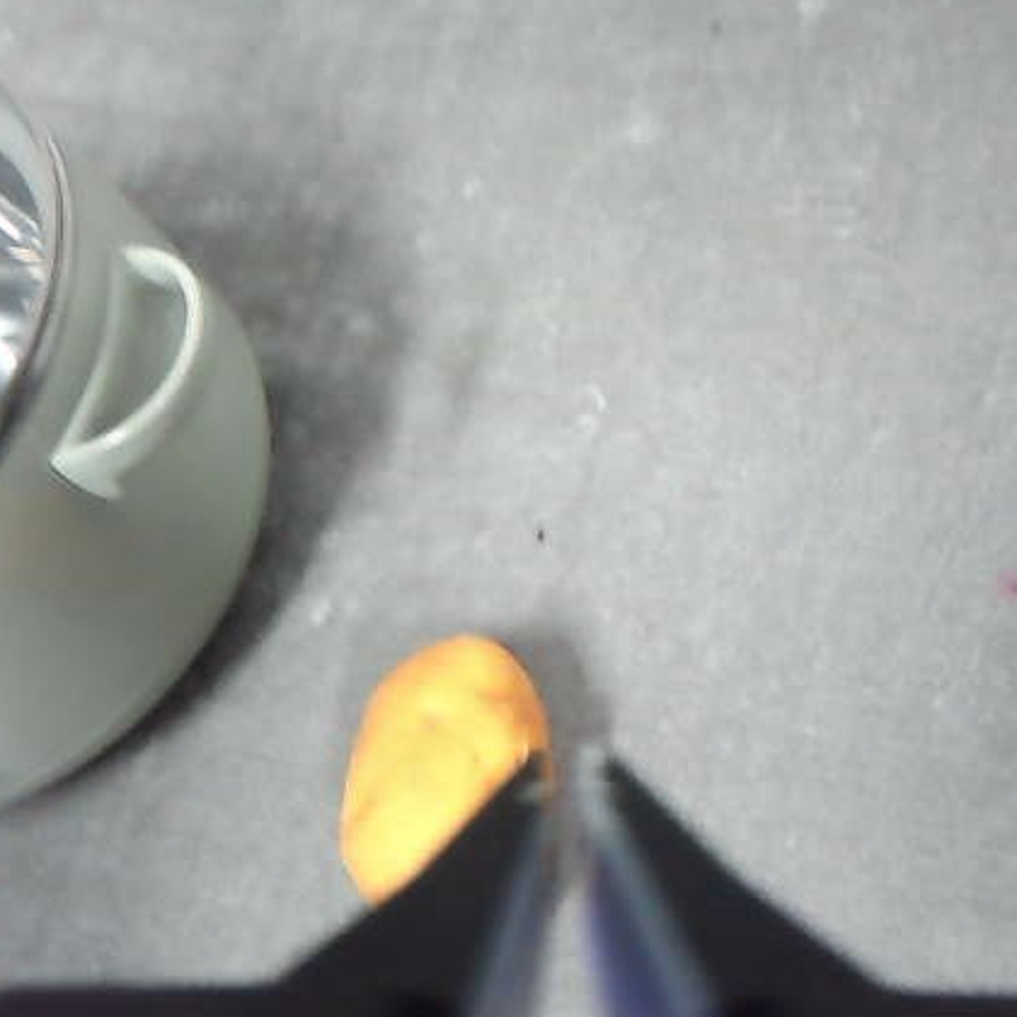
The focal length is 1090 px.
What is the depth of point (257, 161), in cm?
49.7
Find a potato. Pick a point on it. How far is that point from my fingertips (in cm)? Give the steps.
Where the fingertips would meet: pixel (570, 776), depth ≈ 13.4 cm
Potato: pixel (434, 749), depth ≈ 31.0 cm
Forward = object depth − fingertip depth = 31.0 − 13.4 = 17.6 cm
Right of the fingertips ≈ -3.9 cm
Down from the fingertips ≈ 2.6 cm
Distance = √(forward² + right² + down²) = √(17.6² + (-3.9)² + 2.6²) = 18.2 cm
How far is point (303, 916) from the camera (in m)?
0.36
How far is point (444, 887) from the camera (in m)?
0.09
